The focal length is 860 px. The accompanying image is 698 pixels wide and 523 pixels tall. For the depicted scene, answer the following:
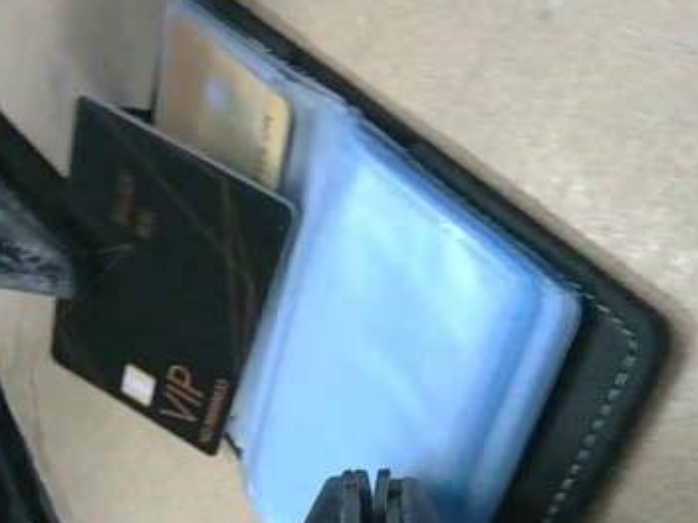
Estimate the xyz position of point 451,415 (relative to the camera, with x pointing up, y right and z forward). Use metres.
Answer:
(-0.026, 0.017, 0.142)

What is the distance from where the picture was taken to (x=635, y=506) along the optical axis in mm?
124

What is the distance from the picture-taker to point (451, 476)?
0.470ft

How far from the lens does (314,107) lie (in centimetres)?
17.1

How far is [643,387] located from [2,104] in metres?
0.320

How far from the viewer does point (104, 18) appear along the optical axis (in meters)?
0.269

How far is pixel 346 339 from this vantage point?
166mm

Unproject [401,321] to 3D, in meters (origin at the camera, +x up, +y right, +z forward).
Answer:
(-0.011, 0.009, 0.151)

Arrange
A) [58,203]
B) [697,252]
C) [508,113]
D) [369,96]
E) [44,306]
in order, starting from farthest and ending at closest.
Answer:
1. [44,306]
2. [58,203]
3. [369,96]
4. [508,113]
5. [697,252]

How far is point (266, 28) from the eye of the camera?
0.621 ft

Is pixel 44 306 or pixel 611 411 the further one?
pixel 44 306

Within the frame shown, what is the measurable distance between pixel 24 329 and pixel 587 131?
0.316 metres

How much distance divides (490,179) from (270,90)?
0.058 meters

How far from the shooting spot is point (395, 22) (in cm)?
15.8

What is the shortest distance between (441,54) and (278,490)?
102 mm

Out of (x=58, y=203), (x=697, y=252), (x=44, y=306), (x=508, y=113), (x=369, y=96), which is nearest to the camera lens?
(x=697, y=252)

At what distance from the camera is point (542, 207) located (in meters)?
0.134

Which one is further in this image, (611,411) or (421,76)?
(421,76)

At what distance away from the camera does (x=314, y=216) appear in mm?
172

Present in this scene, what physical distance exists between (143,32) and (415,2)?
0.385 feet

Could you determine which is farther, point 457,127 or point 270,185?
point 270,185

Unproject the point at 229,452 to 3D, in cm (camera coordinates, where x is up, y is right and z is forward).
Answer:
(-5.2, -3.2, 23.1)

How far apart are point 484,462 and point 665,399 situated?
0.032 m
